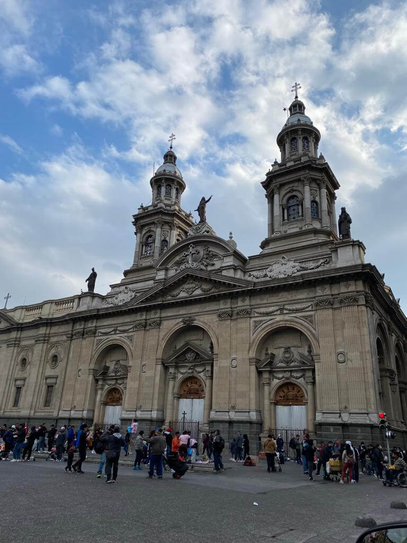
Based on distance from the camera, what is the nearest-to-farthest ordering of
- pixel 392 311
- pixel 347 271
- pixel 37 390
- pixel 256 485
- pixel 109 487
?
pixel 109 487, pixel 256 485, pixel 347 271, pixel 392 311, pixel 37 390

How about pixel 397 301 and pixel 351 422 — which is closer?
pixel 351 422

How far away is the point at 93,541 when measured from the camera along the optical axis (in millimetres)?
6129

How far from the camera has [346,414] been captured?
966 inches

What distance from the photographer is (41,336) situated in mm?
41031

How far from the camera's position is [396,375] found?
102ft

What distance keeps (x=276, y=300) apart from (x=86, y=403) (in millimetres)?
18830

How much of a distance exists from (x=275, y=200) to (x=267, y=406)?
64.7ft

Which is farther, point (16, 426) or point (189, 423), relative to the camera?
point (189, 423)

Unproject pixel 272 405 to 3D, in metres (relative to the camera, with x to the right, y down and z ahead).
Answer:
(4.77, 9.33, 28.86)

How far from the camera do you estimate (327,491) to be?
13.9 metres

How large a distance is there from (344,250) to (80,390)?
24948mm

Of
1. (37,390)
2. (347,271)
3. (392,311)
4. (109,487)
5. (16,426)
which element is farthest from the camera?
(37,390)

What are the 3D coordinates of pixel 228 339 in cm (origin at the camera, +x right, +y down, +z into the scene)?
(183, 501, 3078)

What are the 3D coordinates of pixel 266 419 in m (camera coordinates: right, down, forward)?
(4.30, 10.10, 28.42)

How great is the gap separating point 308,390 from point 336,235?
1626 cm

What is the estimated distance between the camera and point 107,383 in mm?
36594

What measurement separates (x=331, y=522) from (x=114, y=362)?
30328mm

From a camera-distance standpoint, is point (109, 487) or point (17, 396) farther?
point (17, 396)

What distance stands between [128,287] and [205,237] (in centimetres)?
899

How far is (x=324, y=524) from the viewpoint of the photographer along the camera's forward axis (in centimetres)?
858

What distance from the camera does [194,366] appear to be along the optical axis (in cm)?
3269

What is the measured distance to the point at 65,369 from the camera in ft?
126
